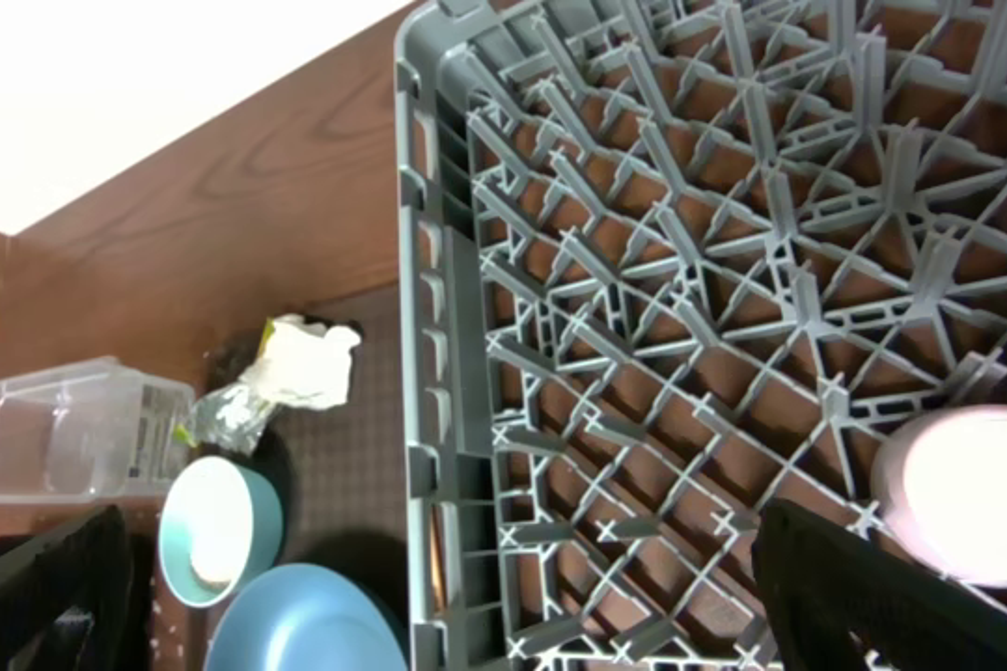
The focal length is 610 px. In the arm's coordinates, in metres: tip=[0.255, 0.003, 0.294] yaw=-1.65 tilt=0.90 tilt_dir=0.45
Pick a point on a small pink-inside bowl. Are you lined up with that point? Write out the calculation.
Small pink-inside bowl: pixel (961, 468)
Spot straight below the gripper: (737, 536)
Gap right in the image ≈ 0.091 m
Gap up in the image ≈ 0.025 m
Image right, in the arm's axes = (cos(yaw), sin(yaw)) = (cos(-1.65), sin(-1.65)) = (-0.079, -0.997)
Image up, in the arm's axes = (-sin(yaw), cos(yaw)) = (0.997, -0.079)
Move = gap right × image right + gap up × image up = 0.091 × (-0.079, -0.997) + 0.025 × (0.997, -0.079) = (0.018, -0.093) m
Target = tip + move = (0.255, 0.003) + (0.018, -0.093) = (0.273, -0.090) m
Length of the move = √(0.018² + (-0.093)²) = 0.095 m
Lined up (within 0.02 m)? 0.095 ≥ 0.02, so no
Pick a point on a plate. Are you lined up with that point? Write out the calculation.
Plate: pixel (301, 623)
Spot straight below the gripper: (737, 536)
Gap right in the image ≈ -0.321 m
Gap up in the image ≈ -0.070 m
Image right, in the arm's axes = (cos(yaw), sin(yaw)) = (cos(-1.65), sin(-1.65)) = (-0.079, -0.997)
Image up, in the arm's axes = (-sin(yaw), cos(yaw)) = (0.997, -0.079)
Move = gap right × image right + gap up × image up = -0.321 × (-0.079, -0.997) + (-0.070) × (0.997, -0.079) = (-0.044, 0.326) m
Target = tip + move = (0.255, 0.003) + (-0.044, 0.326) = (0.211, 0.329) m
Length of the move = √((-0.044)² + 0.326²) = 0.329 m
Lined up (within 0.02 m)? 0.329 ≥ 0.02, so no
